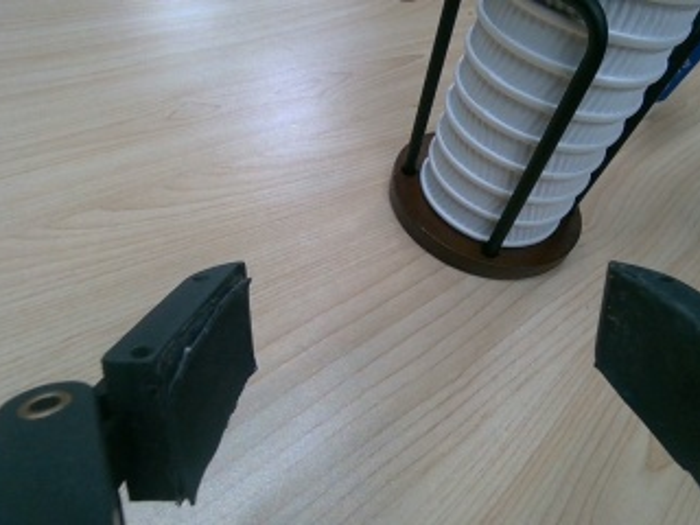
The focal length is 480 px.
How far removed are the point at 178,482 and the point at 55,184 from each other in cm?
21.1

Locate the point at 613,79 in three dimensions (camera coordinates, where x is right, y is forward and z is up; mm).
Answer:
(93, 162, 65)

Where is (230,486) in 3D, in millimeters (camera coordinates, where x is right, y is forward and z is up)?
(-39, 160, -75)

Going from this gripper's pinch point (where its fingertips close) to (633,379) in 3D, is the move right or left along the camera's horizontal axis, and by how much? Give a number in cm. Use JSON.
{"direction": "right", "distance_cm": 3.6}

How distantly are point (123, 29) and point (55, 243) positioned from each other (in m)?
0.19

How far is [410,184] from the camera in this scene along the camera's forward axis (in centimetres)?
25.2

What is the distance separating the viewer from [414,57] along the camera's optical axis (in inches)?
14.27

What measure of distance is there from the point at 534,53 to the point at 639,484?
16.9 cm

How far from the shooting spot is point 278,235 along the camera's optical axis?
0.23 m

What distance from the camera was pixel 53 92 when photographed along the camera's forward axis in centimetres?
27.4

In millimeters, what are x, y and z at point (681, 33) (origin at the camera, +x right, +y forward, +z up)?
(115, 157, 79)

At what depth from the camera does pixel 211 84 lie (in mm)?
301

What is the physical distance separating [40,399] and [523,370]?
0.606 feet

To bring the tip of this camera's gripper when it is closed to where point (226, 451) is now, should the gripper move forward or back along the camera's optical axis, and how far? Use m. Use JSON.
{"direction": "forward", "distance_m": 0.054}

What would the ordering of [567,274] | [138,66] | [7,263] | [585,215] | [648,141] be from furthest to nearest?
[648,141] > [138,66] > [585,215] > [567,274] > [7,263]

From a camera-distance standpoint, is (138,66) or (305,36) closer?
(138,66)

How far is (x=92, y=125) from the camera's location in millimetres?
262

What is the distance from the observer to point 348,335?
203 millimetres

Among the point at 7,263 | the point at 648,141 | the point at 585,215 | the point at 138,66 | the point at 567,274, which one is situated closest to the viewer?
the point at 7,263

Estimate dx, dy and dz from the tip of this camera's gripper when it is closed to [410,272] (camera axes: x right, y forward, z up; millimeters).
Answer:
(14, 117, 3)

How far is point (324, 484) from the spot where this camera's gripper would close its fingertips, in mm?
90

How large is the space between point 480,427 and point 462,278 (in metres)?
0.07

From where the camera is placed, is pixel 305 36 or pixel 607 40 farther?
pixel 305 36

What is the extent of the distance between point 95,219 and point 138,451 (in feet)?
0.60

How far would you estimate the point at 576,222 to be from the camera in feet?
0.83

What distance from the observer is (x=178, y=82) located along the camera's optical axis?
0.976 feet

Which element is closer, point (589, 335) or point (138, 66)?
point (589, 335)
